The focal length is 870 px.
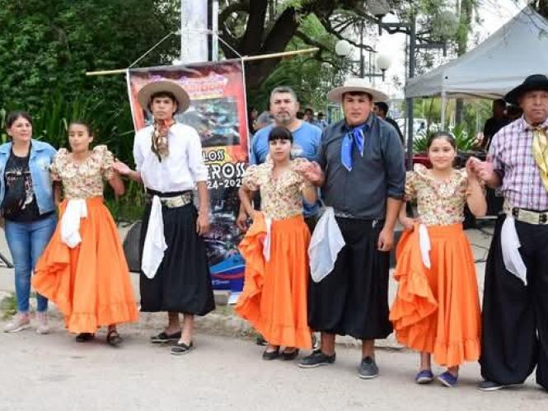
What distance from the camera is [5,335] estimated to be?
22.0 feet

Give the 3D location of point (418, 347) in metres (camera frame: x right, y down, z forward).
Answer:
(0.91, 0.90, 5.50)

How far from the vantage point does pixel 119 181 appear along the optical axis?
6.46m

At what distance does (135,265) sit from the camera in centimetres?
787

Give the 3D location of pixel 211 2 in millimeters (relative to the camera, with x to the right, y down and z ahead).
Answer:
(-716, -2325, 9912)

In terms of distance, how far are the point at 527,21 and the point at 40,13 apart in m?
7.38

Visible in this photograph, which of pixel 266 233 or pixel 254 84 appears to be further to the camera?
pixel 254 84

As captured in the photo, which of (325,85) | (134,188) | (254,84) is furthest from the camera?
(325,85)

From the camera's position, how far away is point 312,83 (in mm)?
24484

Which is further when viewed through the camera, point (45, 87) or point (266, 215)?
point (45, 87)

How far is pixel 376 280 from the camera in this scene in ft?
18.5

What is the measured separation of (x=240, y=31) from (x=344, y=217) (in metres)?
15.7

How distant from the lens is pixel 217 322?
23.2 feet

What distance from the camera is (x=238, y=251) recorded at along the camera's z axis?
7357 millimetres

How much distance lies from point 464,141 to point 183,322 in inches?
479

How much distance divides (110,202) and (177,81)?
19.9 feet

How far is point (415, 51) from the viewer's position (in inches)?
757

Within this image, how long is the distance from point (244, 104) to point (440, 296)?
2.80 metres

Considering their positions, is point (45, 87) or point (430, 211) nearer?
point (430, 211)

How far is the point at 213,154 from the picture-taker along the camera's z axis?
7339 mm

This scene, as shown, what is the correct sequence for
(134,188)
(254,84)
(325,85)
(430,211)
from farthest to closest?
(325,85)
(254,84)
(134,188)
(430,211)

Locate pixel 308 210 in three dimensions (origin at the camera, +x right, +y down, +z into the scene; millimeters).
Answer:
(262, 38, 6605)

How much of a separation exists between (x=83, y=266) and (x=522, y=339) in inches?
121
